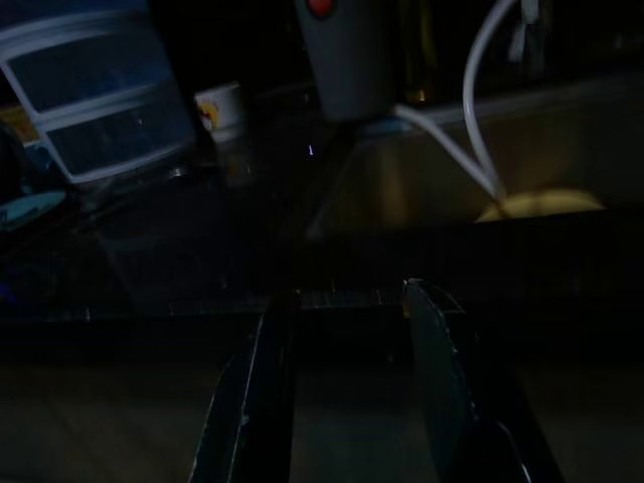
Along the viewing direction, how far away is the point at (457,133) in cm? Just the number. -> 57.5
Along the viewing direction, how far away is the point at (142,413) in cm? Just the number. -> 31.6
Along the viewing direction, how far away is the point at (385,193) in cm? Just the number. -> 60.3
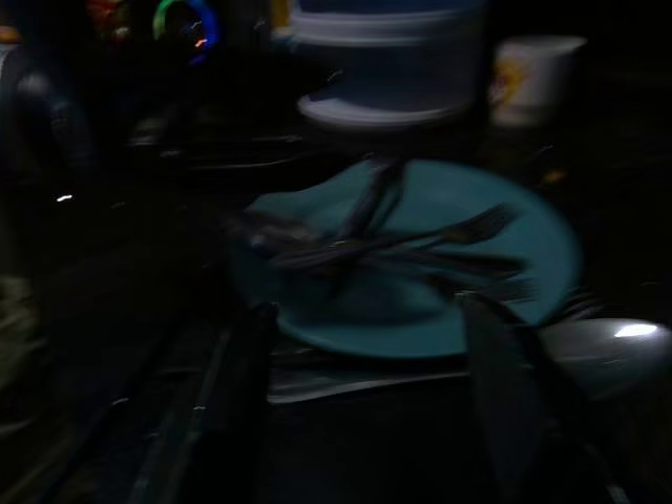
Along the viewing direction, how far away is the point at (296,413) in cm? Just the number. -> 18.6
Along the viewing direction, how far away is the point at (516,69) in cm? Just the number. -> 45.4
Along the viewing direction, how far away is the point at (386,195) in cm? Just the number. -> 33.8
